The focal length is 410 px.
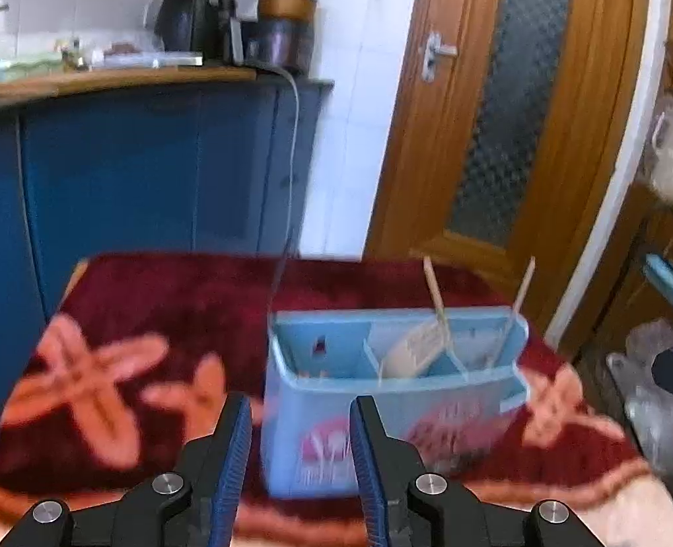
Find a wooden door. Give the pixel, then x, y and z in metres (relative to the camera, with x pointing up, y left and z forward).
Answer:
[512,79], at (0.687, -0.628, 1.231)

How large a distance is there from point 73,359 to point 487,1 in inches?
59.53

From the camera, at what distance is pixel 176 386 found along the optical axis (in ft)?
0.993

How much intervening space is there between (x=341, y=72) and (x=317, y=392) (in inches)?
60.12

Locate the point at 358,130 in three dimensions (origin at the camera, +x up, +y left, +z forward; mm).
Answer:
(565, -92, 1545)

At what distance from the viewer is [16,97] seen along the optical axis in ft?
1.357

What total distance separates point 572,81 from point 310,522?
153.4 cm

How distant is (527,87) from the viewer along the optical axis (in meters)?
1.228

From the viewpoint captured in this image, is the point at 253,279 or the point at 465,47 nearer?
the point at 253,279

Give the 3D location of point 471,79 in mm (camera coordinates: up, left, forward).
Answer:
(679, -480, 1259)

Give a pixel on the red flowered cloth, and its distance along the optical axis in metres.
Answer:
[155,310], 0.380 metres

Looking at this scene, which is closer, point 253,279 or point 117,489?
point 117,489

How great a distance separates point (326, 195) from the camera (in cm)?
170.3

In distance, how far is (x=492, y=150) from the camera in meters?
1.364

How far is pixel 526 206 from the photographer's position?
4.618ft

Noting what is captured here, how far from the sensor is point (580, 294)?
4.617 feet

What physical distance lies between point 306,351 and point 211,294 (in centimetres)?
20.7

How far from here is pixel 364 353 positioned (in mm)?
266

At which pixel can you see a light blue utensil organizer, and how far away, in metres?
(393, 397), 0.210 metres

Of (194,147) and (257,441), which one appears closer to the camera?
(257,441)
